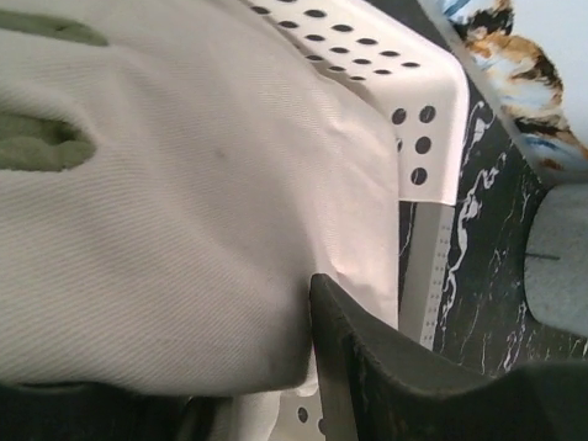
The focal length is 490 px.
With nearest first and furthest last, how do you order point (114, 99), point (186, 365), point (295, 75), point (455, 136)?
point (186, 365) < point (114, 99) < point (295, 75) < point (455, 136)

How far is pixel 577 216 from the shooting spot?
0.434m

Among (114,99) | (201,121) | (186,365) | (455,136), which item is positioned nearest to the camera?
(186,365)

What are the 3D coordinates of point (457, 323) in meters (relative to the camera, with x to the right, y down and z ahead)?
(0.131, 0.083, 0.397)

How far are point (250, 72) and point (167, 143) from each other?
1.88 inches

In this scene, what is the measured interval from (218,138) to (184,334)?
0.064m

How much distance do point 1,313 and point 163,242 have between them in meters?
0.040

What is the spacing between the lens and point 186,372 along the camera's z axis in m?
0.098

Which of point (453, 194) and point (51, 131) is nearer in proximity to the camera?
point (51, 131)

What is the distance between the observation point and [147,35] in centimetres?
13.4

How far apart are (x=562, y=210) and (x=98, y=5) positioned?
0.436 m

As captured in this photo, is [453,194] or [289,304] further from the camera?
[453,194]

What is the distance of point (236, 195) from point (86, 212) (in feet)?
0.166

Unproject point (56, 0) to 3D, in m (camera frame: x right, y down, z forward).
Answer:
(-0.061, -0.057, 0.119)

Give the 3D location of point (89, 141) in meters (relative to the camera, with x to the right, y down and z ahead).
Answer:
(-0.048, -0.019, 0.110)

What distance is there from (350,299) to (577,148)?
43.5 cm

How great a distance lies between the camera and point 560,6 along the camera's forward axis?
1.114 feet

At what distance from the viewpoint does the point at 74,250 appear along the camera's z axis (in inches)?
3.67

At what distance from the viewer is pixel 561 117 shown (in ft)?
1.433

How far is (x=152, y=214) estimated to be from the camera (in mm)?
113

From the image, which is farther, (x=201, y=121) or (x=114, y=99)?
(x=201, y=121)

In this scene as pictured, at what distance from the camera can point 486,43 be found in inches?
15.51

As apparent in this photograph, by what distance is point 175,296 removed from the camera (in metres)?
0.105
